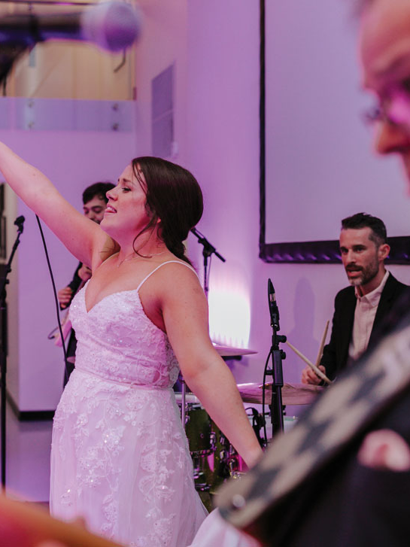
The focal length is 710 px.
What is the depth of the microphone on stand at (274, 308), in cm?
256.4
